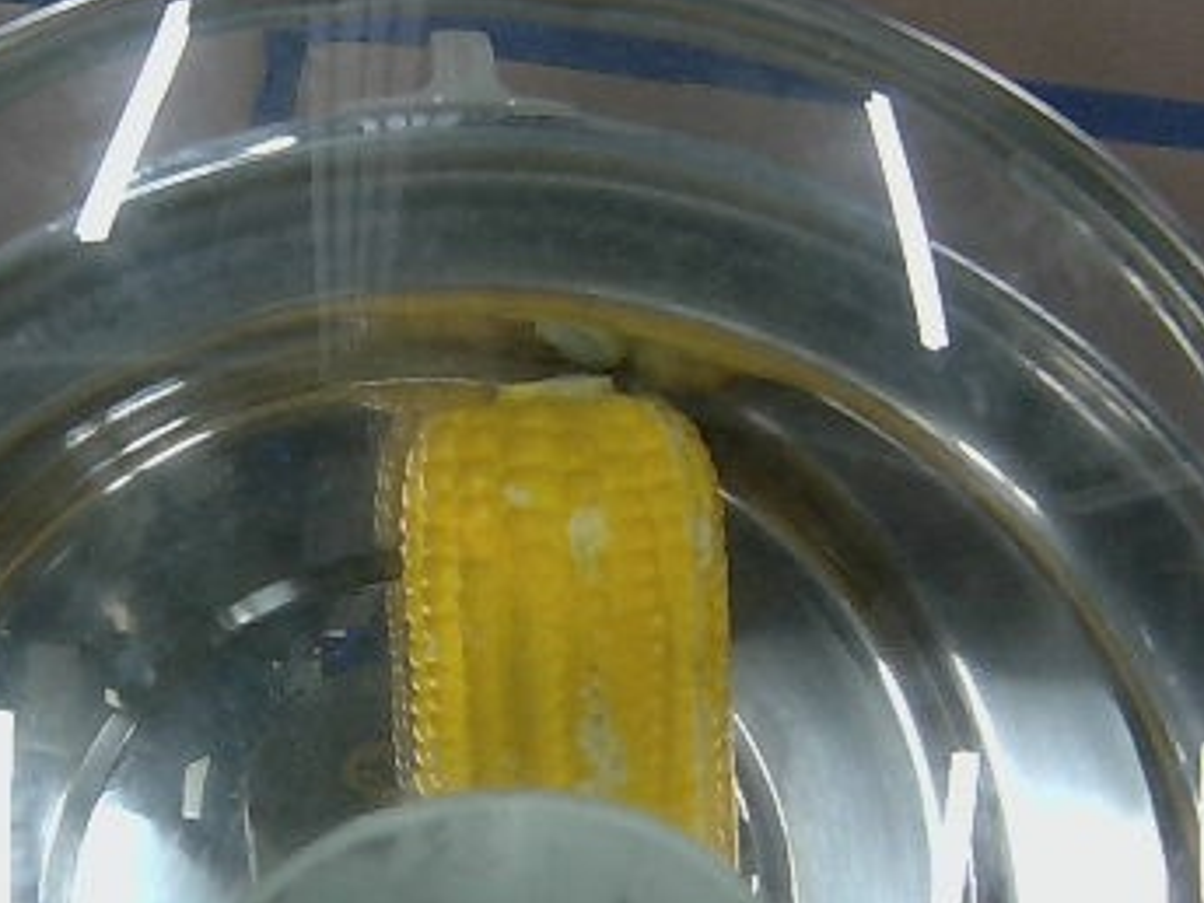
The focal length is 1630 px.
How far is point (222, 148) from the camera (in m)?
0.187
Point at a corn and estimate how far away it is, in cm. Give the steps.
Position in the image: (554, 502)
Edge pixels: (400, 621), (726, 621)
Size in pixels = 726 - 400 = 326 px
True size ≈ 4.6 cm
Distance = focal length * true size / size in pixels = 1630 * 4.6 / 326 = 23.0 cm
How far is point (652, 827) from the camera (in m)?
0.158
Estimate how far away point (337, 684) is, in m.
0.238
